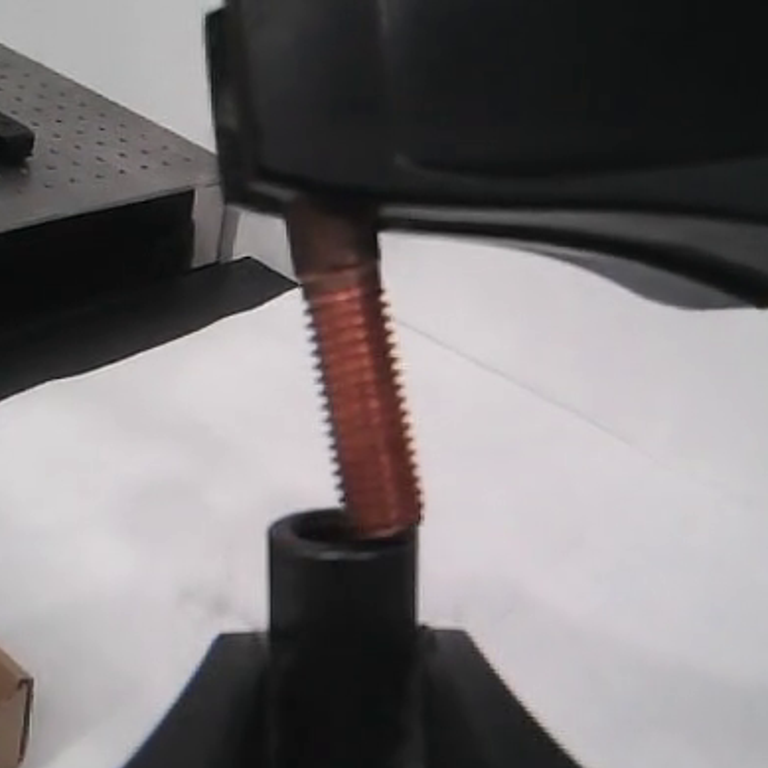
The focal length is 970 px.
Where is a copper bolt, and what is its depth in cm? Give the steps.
Location: (332, 237)
Opposite edges: (328, 207), (387, 535)
Size in pixels = √((387 - 328)² + (535 - 207)²) = 333 px
Physical size ≈ 3.5 cm
Depth = focal length × physical size / size in pixels = 970 × 3.5 / 333 = 10.2 cm
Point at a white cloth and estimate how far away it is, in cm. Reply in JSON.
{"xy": [691, 534], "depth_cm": 62.8}
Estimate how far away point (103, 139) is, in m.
0.777
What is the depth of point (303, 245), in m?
0.099
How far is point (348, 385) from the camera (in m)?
0.102
